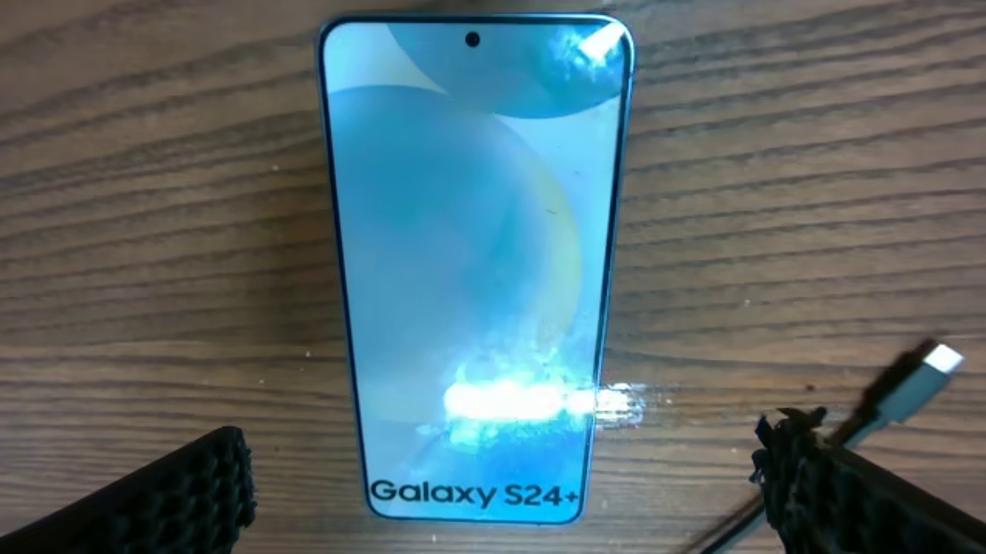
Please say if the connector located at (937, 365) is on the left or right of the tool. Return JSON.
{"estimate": "right"}
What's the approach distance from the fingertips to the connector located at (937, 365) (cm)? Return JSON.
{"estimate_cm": 5.3}
